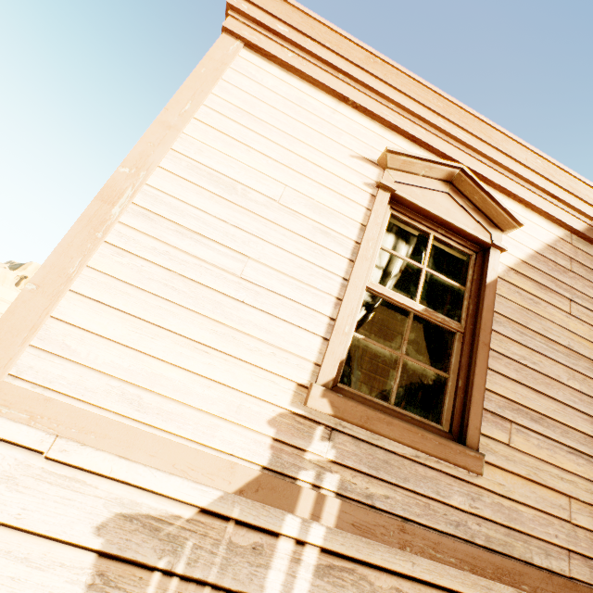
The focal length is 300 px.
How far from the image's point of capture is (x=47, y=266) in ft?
5.32

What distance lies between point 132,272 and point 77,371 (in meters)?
0.59

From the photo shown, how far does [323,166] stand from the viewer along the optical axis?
238 centimetres

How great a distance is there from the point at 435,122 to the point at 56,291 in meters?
3.22

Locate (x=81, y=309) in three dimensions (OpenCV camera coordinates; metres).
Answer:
(-1.18, 0.07, 1.63)

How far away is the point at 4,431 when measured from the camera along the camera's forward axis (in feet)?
4.59

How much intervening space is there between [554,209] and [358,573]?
3506 millimetres

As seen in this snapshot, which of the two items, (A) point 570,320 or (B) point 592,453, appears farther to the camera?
(A) point 570,320

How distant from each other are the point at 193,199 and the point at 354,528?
2.23m

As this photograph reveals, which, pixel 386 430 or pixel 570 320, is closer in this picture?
pixel 386 430

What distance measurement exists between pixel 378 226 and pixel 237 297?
124cm

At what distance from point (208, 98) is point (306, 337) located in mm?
1946

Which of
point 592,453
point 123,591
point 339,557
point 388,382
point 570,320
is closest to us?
point 123,591

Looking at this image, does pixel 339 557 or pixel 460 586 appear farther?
pixel 460 586

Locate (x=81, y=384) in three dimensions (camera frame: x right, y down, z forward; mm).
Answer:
(-1114, 453, 1533)

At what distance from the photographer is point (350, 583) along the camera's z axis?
161 centimetres

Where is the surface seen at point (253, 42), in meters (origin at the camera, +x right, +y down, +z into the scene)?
(-0.36, -2.11, 2.46)

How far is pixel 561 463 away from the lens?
2197 mm

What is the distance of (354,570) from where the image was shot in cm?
163

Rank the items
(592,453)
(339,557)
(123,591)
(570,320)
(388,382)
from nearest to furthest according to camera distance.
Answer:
(123,591), (339,557), (592,453), (570,320), (388,382)

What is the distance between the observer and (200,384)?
168 cm

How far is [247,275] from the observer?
6.38 feet

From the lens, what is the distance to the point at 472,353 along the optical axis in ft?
7.50
